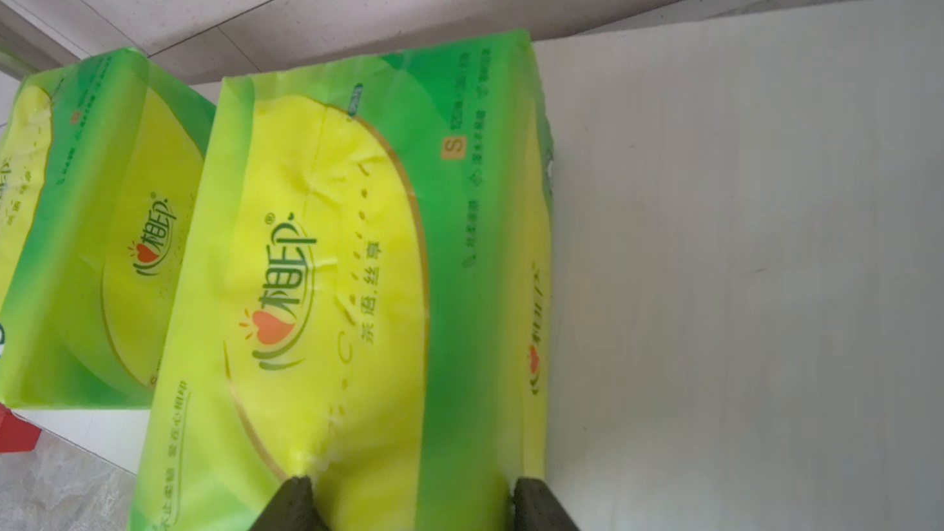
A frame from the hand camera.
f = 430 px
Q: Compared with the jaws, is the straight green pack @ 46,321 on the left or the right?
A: left
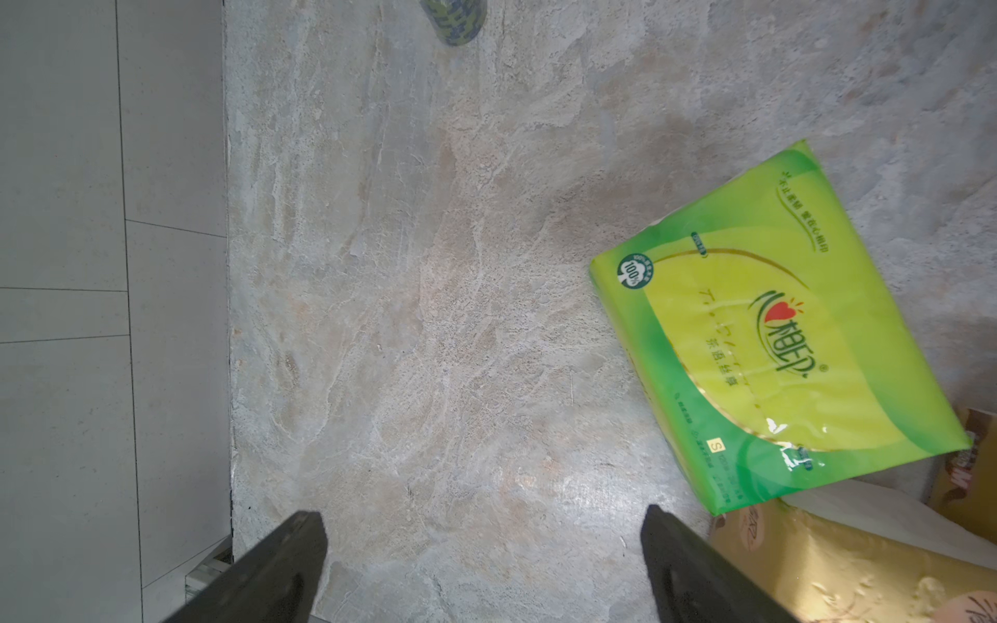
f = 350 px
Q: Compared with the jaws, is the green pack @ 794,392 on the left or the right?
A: right
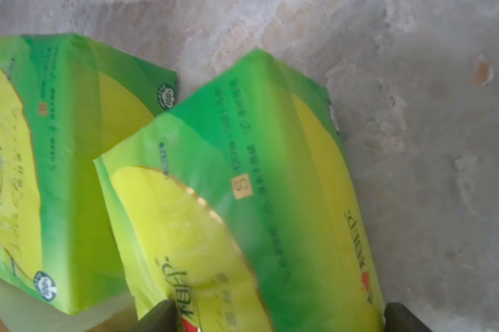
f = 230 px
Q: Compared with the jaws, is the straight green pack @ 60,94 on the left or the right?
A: left
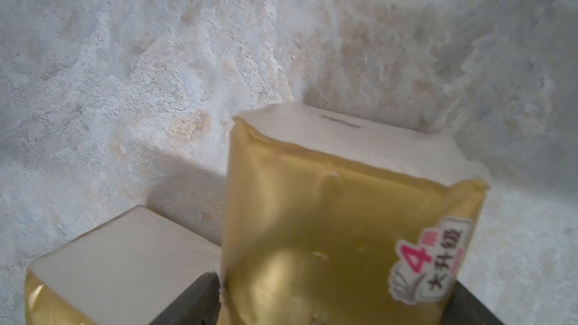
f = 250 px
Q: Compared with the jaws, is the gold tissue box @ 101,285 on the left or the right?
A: left
